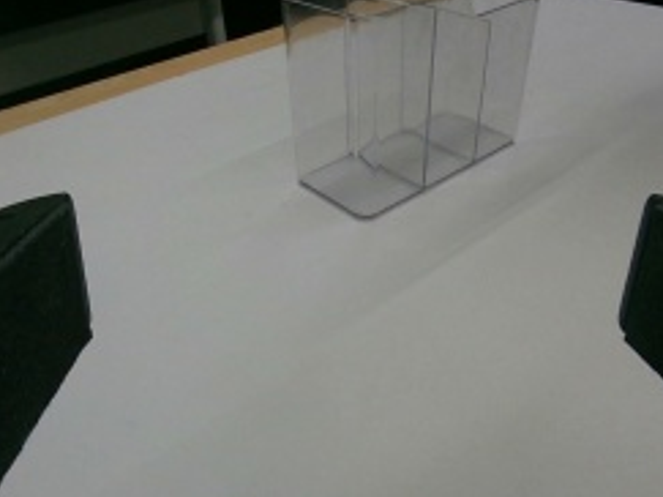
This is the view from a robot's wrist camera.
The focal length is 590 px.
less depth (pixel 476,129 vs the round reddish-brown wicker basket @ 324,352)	Round reddish-brown wicker basket not visible
pixel 446,244 z-depth	11.3 inches
pixel 386,214 camera depth	12.3 inches
can see the organizer	Yes
